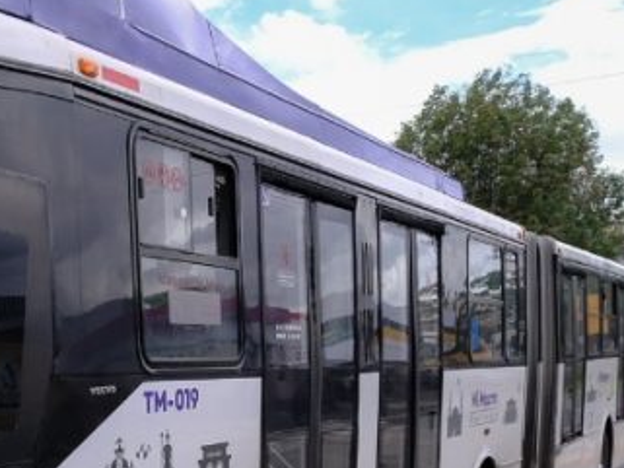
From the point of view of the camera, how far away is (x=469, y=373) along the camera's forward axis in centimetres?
791

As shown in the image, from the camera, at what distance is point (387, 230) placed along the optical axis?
665cm

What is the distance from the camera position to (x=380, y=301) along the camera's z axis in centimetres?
636

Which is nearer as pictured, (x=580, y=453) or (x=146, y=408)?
(x=146, y=408)

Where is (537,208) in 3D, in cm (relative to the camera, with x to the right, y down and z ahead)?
(699, -65, 3205)

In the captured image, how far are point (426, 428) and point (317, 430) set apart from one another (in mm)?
1740

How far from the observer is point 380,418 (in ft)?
20.3

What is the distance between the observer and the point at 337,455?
5.60 m

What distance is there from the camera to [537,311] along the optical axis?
10.1 metres

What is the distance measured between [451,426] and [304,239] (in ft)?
8.67

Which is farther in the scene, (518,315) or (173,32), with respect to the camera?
(518,315)

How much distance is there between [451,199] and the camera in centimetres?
841

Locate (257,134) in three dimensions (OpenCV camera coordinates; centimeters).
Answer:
(-29, -49, 515)

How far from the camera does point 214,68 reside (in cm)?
544

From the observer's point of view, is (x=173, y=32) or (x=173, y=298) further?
(x=173, y=32)

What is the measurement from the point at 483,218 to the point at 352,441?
138 inches

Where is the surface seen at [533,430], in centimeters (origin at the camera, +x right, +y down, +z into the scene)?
(220, 199, 989)

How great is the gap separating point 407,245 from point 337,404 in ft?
5.47

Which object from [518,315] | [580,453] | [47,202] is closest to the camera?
[47,202]

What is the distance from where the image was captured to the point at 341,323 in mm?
5791

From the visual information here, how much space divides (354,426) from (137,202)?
7.69 ft

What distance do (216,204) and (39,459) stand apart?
1.79m

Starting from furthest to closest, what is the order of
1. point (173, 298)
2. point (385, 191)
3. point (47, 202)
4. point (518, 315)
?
point (518, 315) → point (385, 191) → point (173, 298) → point (47, 202)
